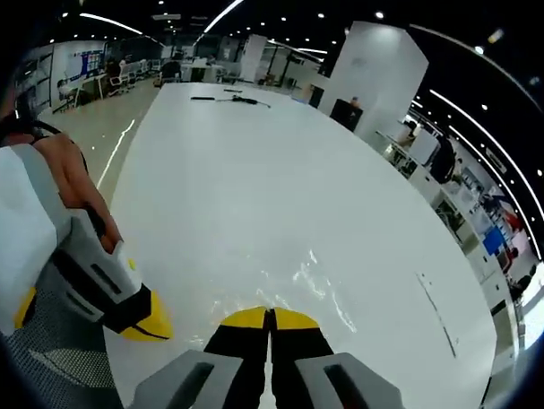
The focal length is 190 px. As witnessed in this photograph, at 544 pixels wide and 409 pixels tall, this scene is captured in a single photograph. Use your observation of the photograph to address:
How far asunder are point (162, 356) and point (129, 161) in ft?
1.209

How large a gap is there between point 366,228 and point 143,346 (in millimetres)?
453

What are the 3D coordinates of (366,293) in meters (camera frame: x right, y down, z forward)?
(0.159, 0.146, 0.259)

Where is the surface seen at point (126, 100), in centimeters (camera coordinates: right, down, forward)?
(-293.3, -216.6, 254.3)

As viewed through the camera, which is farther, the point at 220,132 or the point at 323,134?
the point at 323,134

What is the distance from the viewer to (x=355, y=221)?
1.286 ft

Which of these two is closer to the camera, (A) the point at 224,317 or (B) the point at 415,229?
(A) the point at 224,317

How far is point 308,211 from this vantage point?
1.197 feet

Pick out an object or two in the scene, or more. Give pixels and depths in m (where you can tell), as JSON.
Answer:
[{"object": "white table", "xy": [249, 165], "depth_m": 0.421}, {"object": "clear zip bag", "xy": [314, 284]}]

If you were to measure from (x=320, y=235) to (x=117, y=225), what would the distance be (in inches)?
13.27

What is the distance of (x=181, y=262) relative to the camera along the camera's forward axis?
21.4 centimetres

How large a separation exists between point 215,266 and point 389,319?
29.6cm

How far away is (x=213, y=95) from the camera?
0.845m

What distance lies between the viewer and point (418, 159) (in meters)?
1.594

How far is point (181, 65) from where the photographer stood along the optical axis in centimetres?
288.1

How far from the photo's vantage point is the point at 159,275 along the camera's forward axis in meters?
0.189

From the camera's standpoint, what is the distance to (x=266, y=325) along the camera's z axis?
0.085 m

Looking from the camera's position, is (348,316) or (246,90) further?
(246,90)
